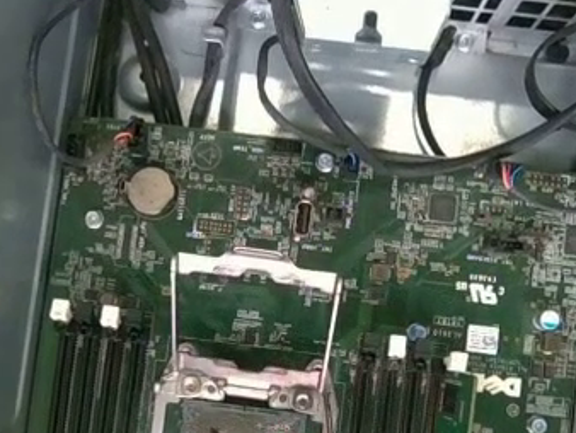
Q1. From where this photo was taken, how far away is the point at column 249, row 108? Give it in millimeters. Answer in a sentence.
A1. The distance between the lens and the point at column 249, row 108 is 311 mm.

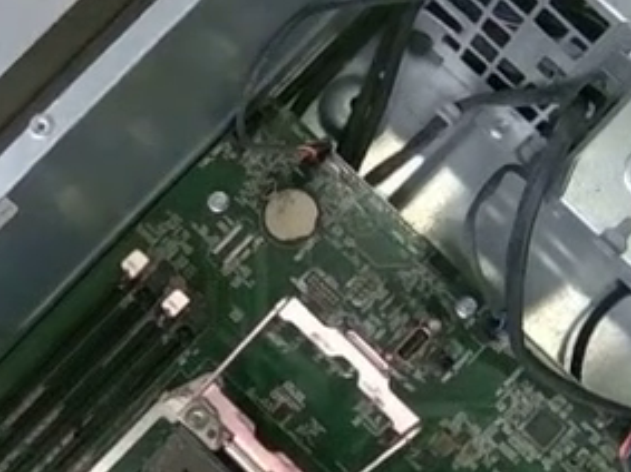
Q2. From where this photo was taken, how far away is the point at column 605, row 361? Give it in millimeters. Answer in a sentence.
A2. The distance between the lens and the point at column 605, row 361 is 357 mm.

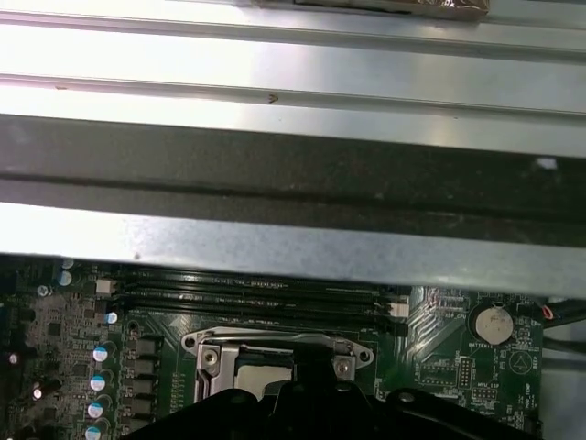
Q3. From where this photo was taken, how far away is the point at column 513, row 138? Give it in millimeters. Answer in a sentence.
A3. The distance between the lens and the point at column 513, row 138 is 223 mm.

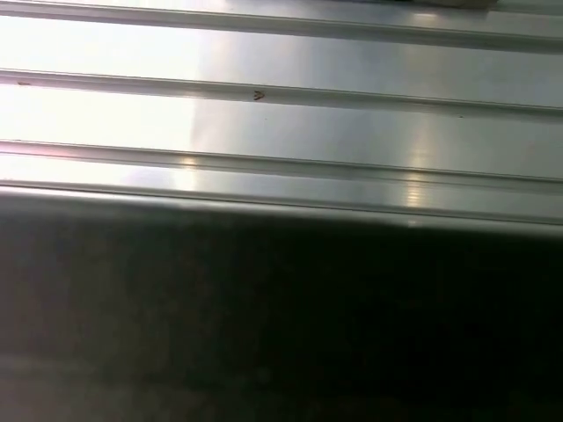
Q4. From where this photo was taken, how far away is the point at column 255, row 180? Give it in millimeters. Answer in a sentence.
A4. The distance between the lens and the point at column 255, row 180 is 186 mm.

